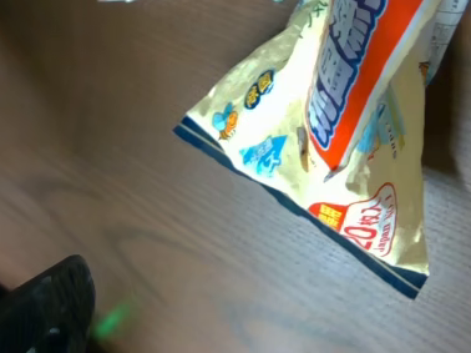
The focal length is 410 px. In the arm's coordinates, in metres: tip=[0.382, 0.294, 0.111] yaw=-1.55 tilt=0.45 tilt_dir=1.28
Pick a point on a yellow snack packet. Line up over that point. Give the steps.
Yellow snack packet: at (307, 121)
Spot straight below the gripper: (338, 204)
Gap right in the image ≈ -0.016 m
Gap up in the image ≈ 0.023 m
Image right, in the arm's axes = (cos(yaw), sin(yaw)) = (cos(-1.55), sin(-1.55)) = (0.021, -1.000)
Image up, in the arm's axes = (-sin(yaw), cos(yaw)) = (1.000, 0.021)
Move = gap right × image right + gap up × image up = -0.016 × (0.021, -1.000) + 0.023 × (1.000, 0.021) = (0.023, 0.016) m
New position = tip + move = (0.382, 0.294) + (0.023, 0.016) = (0.405, 0.310) m
Length of the move = √(0.023² + 0.016²) = 0.028 m
Lined up before the move (within 0.02 m)? 0.028 ≥ 0.02, so no
